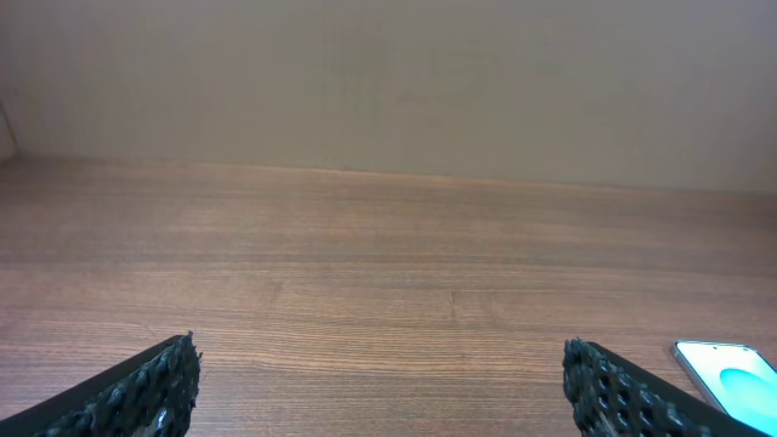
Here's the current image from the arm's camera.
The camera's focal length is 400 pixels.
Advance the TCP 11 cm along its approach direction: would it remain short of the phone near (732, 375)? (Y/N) Y.
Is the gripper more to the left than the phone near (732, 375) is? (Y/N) Y.
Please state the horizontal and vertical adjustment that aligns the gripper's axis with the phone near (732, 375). Right 27.5 cm, then down 17.6 cm.
